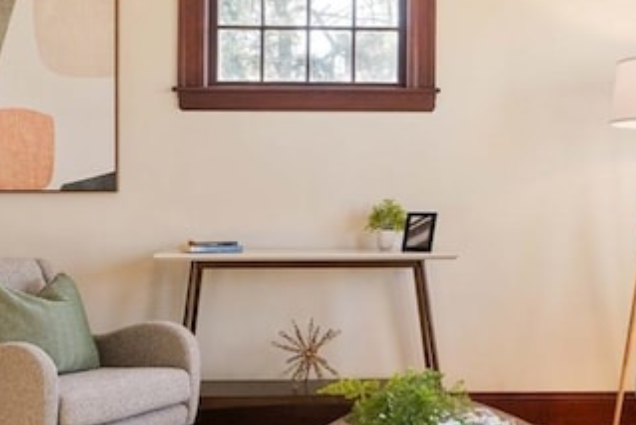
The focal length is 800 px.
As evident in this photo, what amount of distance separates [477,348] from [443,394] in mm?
1810

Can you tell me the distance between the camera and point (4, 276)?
125 inches

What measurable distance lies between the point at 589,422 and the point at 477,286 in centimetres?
82

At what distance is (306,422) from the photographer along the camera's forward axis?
3475 millimetres

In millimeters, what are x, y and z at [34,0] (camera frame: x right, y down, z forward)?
(-1292, -965, 3640)

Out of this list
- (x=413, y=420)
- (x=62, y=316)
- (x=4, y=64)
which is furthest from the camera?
(x=4, y=64)

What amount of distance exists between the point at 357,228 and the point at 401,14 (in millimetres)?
1030

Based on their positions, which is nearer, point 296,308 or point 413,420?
point 413,420

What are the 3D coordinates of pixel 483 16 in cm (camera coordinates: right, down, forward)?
(77, -91, 368)

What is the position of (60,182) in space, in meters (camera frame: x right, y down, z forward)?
(-1.18, -0.14, 3.66)

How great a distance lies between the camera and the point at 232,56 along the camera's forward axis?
3.74m

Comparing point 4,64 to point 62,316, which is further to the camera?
point 4,64

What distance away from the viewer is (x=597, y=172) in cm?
368

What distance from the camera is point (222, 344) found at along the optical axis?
3.70 meters

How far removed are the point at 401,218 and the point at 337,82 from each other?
719 mm

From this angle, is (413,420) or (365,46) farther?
(365,46)

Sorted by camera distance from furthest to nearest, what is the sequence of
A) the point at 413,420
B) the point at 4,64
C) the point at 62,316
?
the point at 4,64
the point at 62,316
the point at 413,420

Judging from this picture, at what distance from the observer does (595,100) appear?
368 centimetres

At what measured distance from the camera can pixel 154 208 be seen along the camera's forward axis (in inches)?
145

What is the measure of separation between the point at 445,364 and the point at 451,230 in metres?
0.63

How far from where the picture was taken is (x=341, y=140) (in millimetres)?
3677

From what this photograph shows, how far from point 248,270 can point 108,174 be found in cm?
78

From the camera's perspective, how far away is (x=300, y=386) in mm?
3597
